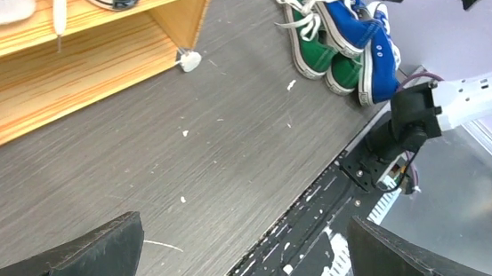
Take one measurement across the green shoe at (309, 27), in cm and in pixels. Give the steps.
Actual size ≈ 6.4 cm
Edge pixels: (290, 38), (321, 22)
Apparent size = √((321 − 290)² + (38 − 22)²) = 35 px
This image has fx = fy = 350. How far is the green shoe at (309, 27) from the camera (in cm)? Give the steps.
Depth = focal length × actual size / apparent size = 350 × 6.4 / 35 = 64.0 cm
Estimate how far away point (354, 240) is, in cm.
14.1
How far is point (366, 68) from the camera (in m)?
0.647
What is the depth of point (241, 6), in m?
0.679
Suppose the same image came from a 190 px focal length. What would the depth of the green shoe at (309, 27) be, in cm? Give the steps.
Depth = focal length × actual size / apparent size = 190 × 6.4 / 35 = 34.7 cm
